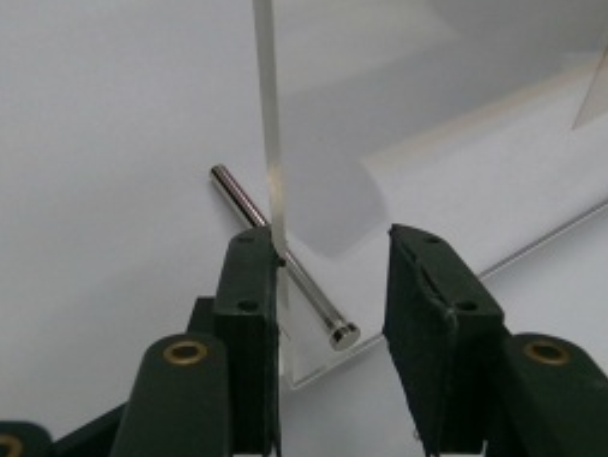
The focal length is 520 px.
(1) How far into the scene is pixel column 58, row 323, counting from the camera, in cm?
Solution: Approx. 13.3 cm.
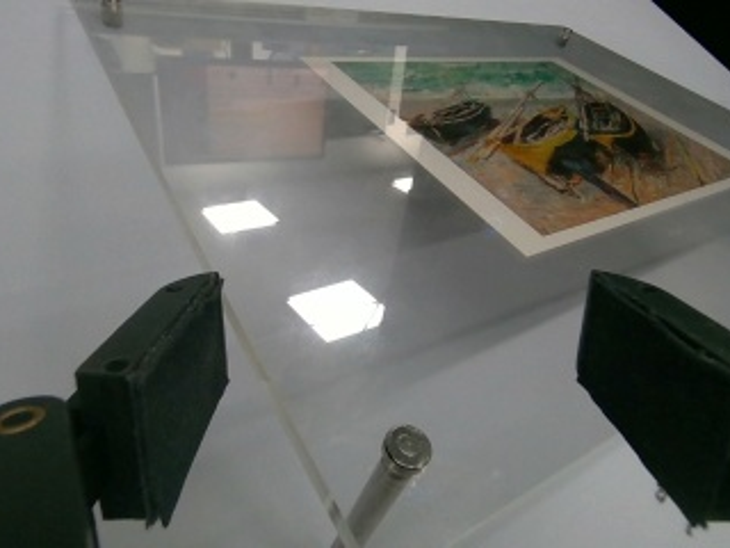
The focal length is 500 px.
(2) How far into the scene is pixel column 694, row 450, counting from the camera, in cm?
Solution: Approx. 7.1 cm.
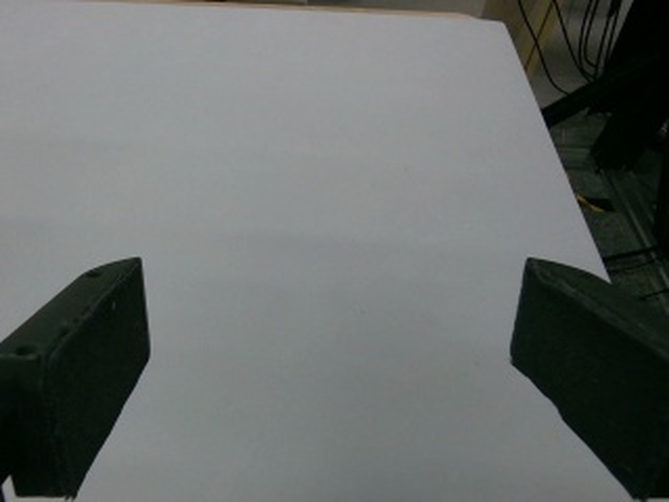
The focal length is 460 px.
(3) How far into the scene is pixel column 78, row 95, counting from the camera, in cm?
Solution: Approx. 27.4 cm.
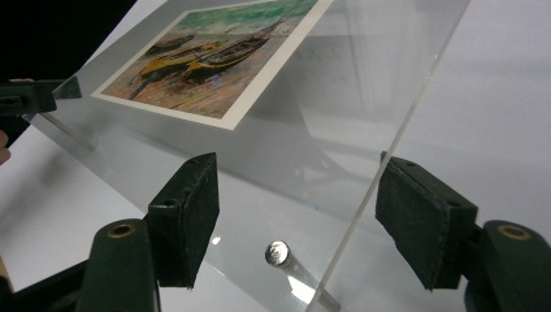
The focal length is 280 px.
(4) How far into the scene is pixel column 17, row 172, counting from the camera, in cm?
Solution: Approx. 37.2 cm.
